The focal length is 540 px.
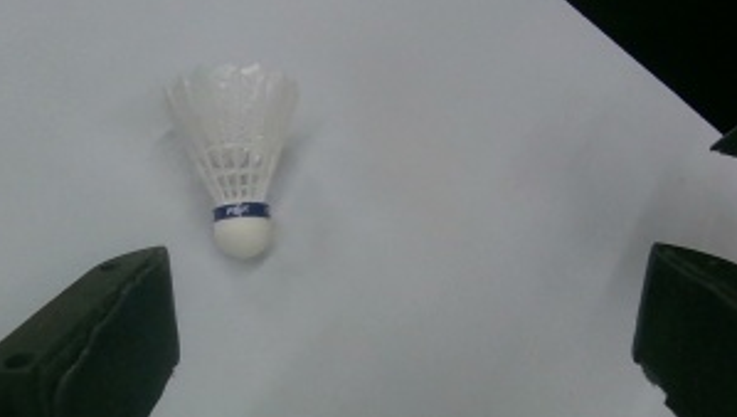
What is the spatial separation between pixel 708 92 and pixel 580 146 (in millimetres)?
283

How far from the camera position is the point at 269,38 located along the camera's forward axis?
0.32 meters

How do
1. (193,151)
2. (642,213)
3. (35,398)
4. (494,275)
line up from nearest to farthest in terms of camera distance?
(35,398)
(193,151)
(494,275)
(642,213)

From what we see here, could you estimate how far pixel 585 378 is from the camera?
0.28 m

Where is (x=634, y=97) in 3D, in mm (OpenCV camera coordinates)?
(205, -85, 421)

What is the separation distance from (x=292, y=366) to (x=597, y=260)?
20.2 cm

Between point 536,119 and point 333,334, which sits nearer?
point 333,334

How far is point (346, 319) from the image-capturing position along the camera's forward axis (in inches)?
9.96

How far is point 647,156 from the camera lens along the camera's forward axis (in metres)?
0.39

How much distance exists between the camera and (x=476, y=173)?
0.33 meters

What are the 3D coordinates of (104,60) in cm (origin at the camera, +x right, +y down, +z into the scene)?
(-13.5, -7.6, 27.3)

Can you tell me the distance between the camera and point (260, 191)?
9.44 inches

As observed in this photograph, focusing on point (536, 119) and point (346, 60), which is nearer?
point (346, 60)

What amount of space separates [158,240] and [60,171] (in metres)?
0.05

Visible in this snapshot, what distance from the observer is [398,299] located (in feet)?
0.88

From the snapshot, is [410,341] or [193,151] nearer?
[193,151]

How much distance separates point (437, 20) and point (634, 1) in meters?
0.28

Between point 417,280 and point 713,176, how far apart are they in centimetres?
27.5

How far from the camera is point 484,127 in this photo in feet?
1.14

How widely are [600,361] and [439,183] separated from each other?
0.13 m

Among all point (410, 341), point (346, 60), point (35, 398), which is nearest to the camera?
point (35, 398)

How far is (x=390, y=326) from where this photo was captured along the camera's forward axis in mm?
259

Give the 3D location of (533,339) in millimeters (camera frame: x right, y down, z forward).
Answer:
(88, 70, 285)
